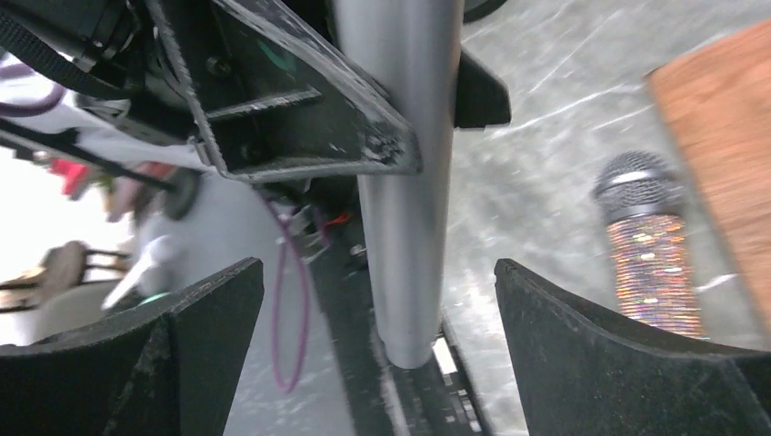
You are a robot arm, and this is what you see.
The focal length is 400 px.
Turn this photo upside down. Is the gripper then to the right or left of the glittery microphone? right
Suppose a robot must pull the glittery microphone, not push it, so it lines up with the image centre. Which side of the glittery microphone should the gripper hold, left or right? left
